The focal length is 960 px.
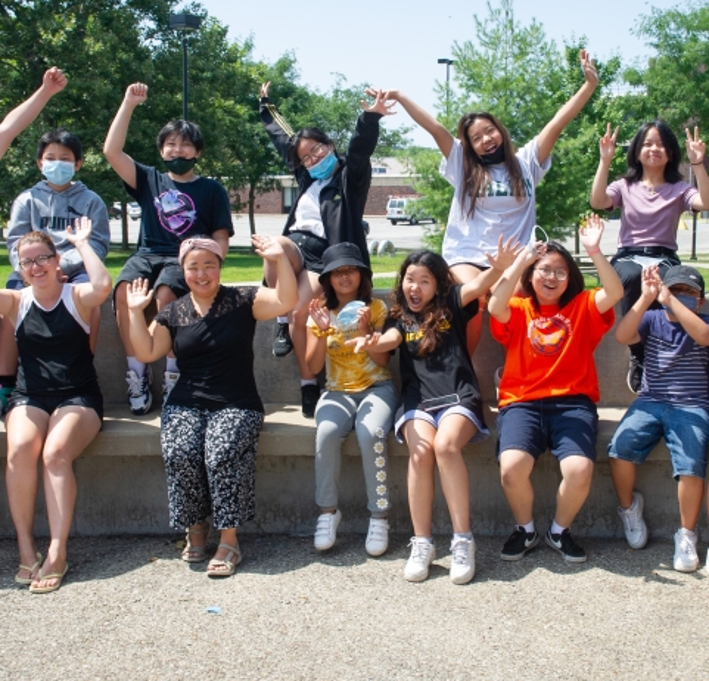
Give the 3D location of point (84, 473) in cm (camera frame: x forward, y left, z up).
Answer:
(533, 145, -72)

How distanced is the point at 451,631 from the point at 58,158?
3439mm

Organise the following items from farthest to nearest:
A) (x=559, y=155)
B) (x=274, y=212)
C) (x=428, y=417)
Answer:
(x=274, y=212), (x=559, y=155), (x=428, y=417)

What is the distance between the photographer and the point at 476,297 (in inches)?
194

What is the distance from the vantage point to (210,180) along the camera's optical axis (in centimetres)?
590

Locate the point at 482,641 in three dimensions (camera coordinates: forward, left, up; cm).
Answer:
(378, -50, -118)

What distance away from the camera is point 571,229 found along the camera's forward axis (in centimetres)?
2195

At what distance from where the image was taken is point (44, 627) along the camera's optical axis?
4.10 m

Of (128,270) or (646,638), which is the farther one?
(128,270)

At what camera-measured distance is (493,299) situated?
476 cm

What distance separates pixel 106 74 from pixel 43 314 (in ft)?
70.6

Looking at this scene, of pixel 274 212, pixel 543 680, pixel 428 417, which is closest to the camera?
pixel 543 680

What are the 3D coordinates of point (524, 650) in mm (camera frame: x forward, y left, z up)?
(3693, -649, -1185)

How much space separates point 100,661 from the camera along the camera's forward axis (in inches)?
148

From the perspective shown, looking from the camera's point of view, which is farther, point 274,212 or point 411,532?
point 274,212

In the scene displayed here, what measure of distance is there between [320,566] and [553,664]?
140 centimetres

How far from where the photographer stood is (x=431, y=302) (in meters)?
4.88

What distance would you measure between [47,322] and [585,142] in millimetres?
13721

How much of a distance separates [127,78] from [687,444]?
23.5 m

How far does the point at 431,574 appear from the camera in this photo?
4489 mm

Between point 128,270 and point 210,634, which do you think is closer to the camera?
point 210,634

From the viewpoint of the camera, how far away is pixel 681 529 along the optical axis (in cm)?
446

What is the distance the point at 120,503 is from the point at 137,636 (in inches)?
57.3
